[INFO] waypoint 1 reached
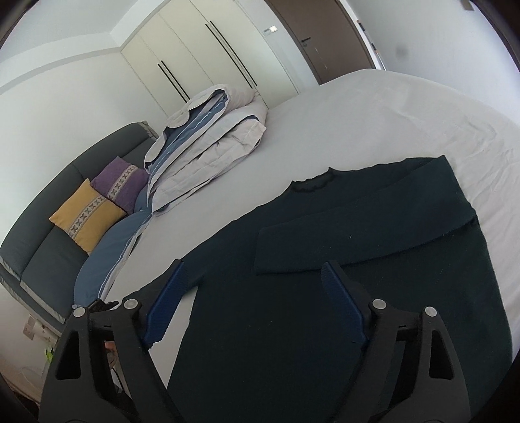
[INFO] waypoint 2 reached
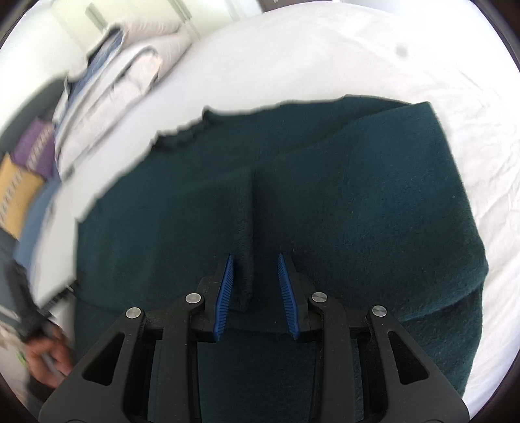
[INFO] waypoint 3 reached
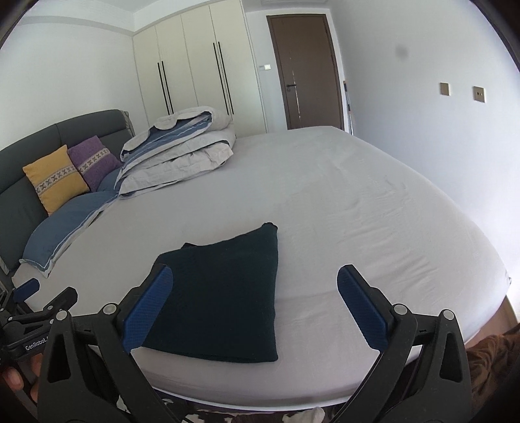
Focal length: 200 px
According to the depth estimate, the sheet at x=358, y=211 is 508 millimeters from the camera.
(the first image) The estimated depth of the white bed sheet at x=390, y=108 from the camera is 520 millimeters.
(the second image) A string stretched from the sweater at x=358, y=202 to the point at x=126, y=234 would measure 223 millimeters.
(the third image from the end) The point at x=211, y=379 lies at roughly 212 millimeters from the camera.
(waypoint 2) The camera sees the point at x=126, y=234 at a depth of 185 millimeters.
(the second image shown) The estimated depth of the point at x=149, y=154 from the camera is 235 millimeters.
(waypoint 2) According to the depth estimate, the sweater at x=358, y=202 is 110 millimeters from the camera.
